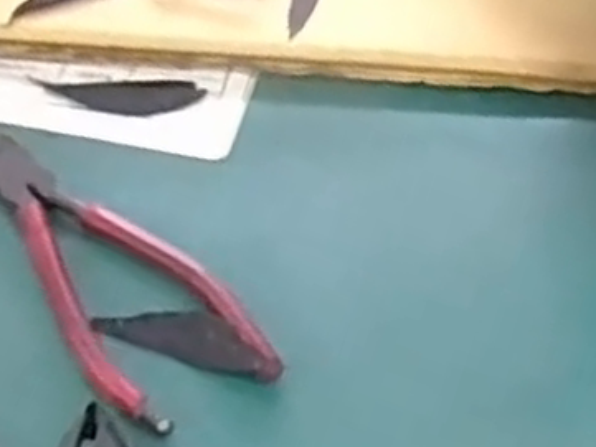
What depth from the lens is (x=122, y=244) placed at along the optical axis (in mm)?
429

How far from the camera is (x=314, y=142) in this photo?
0.459m

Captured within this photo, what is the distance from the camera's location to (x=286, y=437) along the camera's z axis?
388 mm

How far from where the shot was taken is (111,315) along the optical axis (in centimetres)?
41.2

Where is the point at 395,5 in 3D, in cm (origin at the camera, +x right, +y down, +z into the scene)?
(4.4, -9.8, 49.5)

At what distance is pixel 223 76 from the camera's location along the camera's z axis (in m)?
0.480

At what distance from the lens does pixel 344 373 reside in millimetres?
400

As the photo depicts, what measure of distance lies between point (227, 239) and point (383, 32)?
0.407ft

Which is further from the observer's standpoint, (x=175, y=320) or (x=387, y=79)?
(x=387, y=79)

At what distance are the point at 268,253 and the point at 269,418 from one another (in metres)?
0.066

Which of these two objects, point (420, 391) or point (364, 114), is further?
point (364, 114)

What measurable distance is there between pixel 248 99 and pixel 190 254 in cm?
8.4

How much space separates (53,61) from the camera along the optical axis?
488 mm

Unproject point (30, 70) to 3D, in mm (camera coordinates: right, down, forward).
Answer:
(-113, -66, 487)

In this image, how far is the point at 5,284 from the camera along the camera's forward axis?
1.393 ft

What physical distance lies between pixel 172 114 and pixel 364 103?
8.0 cm

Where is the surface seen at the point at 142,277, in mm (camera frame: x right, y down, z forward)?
(-57, 20, 422)

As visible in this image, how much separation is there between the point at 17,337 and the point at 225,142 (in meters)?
0.114

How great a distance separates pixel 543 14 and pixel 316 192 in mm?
141

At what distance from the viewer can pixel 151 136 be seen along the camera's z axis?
0.465 m

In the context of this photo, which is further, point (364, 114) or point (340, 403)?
point (364, 114)
